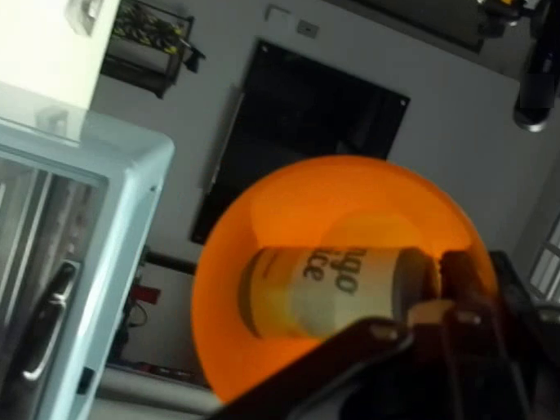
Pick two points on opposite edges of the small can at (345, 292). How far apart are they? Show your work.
Actual size ≈ 5.8 cm
Opposite edges: (239, 292), (434, 292)
Size in pixels = 434 − 239 = 195 px
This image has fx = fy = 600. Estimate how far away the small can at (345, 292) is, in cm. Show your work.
Depth = focal length × actual size ÷ size in pixels = 600 × 5.8 ÷ 195 = 17.8 cm
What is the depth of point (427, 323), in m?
0.134
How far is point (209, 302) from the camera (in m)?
0.173
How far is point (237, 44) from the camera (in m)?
3.792
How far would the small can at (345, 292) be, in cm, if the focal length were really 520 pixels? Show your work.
Depth = focal length × actual size ÷ size in pixels = 520 × 5.8 ÷ 195 = 15.5 cm
